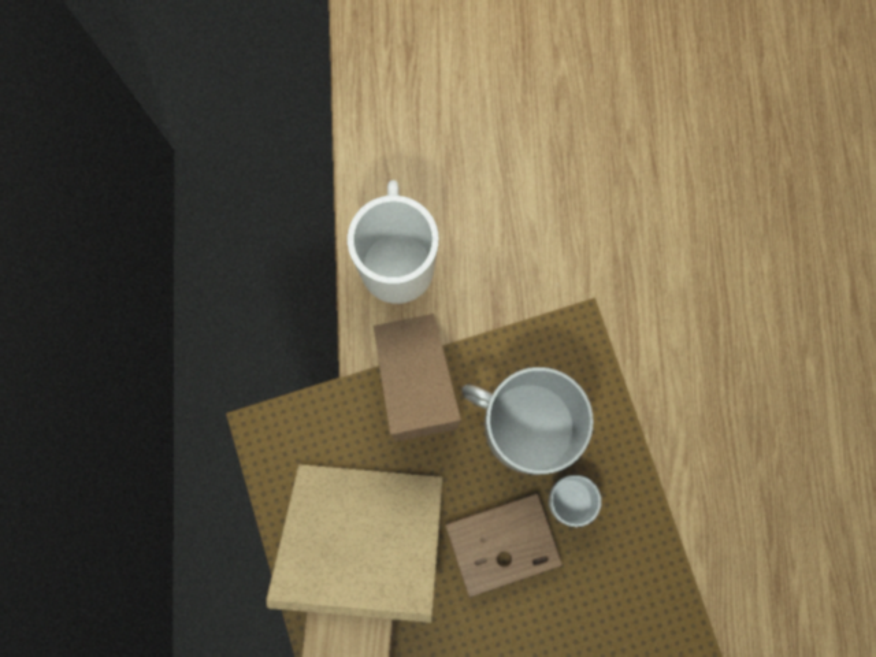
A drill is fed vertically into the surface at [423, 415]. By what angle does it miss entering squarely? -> 43 deg.
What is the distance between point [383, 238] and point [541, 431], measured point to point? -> 26.1cm.
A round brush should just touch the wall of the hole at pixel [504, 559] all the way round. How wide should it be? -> 1.6cm.
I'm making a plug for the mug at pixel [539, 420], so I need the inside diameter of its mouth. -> 9.4cm.
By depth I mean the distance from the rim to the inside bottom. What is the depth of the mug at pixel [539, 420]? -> 9.7cm.
